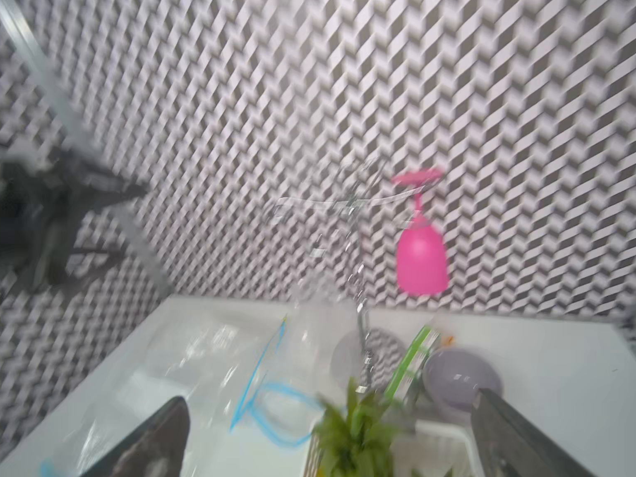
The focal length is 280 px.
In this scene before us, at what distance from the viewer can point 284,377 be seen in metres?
0.525

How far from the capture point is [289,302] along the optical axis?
72.2 cm

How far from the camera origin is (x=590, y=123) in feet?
1.441

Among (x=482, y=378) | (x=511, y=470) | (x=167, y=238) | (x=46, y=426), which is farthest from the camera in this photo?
(x=167, y=238)

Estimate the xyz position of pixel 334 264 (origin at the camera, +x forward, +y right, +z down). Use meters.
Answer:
(0.673, 0.040, 0.059)

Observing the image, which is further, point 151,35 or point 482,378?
point 151,35

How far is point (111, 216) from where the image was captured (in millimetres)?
714

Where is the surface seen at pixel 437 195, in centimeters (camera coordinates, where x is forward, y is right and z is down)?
(54.3, 22.6, -7.5)

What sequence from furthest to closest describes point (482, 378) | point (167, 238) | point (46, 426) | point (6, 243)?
1. point (167, 238)
2. point (46, 426)
3. point (482, 378)
4. point (6, 243)

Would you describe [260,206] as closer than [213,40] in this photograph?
No

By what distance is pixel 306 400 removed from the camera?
48.3cm

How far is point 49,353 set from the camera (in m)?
0.593

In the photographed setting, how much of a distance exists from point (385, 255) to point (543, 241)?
0.284 meters

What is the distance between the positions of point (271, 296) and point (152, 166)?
1.428 feet

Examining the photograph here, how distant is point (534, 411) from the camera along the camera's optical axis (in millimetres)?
436

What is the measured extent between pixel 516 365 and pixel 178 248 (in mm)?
827

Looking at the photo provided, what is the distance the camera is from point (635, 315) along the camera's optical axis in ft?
1.789

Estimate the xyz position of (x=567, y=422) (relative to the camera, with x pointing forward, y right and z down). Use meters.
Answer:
(0.419, 0.368, 0.255)

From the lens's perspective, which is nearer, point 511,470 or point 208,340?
point 511,470

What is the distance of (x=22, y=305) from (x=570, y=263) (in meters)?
1.097

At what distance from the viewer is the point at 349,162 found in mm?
550

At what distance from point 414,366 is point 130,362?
62.5 cm

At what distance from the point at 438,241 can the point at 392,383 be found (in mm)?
212
